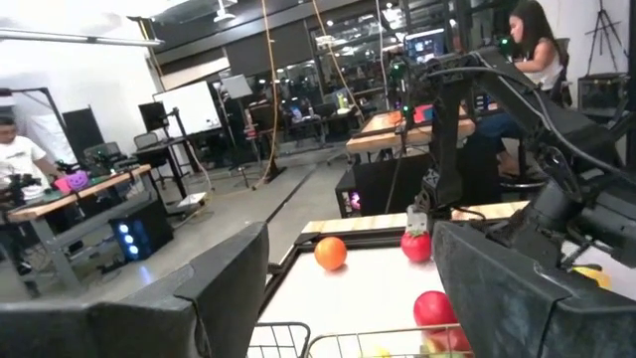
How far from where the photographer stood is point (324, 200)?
345.7cm

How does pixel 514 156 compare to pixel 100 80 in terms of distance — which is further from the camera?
pixel 100 80

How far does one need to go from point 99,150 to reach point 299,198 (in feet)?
7.160

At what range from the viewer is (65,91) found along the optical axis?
3977 millimetres

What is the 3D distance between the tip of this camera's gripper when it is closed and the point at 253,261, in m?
0.036

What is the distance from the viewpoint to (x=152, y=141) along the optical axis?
3.878 meters

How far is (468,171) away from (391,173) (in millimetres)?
431

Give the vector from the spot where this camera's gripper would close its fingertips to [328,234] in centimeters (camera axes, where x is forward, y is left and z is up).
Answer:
(78.8, -1.0, -12.6)

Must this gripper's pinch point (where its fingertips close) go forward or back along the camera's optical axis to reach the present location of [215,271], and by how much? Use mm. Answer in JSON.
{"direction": "back", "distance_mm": 41}

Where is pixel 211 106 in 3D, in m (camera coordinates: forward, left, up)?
(4.746, 1.628, 1.110)

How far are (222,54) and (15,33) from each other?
231.6 centimetres

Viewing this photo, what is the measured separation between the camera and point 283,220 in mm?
3189

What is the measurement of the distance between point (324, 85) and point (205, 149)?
6.828ft

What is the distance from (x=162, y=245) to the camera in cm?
330.4

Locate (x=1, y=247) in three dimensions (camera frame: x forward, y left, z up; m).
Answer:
(2.757, 2.765, -0.563)

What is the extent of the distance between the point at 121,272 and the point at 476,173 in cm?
306.9

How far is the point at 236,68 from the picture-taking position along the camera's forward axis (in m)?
4.903

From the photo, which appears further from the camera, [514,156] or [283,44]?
[283,44]

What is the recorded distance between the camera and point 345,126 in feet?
14.803

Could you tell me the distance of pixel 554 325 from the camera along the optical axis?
2.27 inches

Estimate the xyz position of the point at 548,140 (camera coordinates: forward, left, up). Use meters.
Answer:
(0.406, -0.289, 0.053)

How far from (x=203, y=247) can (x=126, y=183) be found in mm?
1144

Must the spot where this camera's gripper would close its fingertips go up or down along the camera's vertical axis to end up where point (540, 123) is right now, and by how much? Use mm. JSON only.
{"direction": "up", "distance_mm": 95}

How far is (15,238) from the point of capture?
2.807 meters

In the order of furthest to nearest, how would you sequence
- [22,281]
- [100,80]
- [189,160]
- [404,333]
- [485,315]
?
[189,160], [100,80], [22,281], [404,333], [485,315]

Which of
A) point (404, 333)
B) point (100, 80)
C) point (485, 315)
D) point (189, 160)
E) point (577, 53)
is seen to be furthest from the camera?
point (189, 160)
